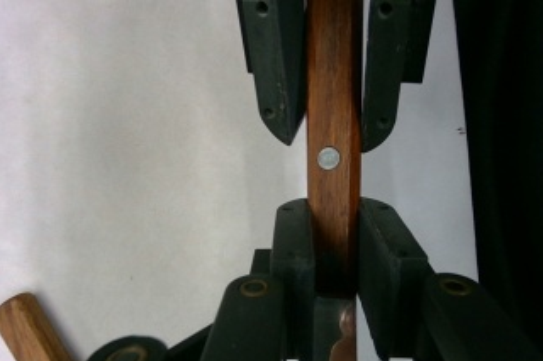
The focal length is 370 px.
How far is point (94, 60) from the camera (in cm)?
16.1
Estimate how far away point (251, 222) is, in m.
0.153
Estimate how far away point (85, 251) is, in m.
0.158
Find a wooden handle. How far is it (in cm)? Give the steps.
Position in the image: (333, 102)
Edges: (307, 149), (360, 149)
Apparent size = 360 - 307 = 53 px
Real size ≈ 1.2 cm
Distance = focal length * real size / apparent size = 370 * 1.2 / 53 = 8.4 cm
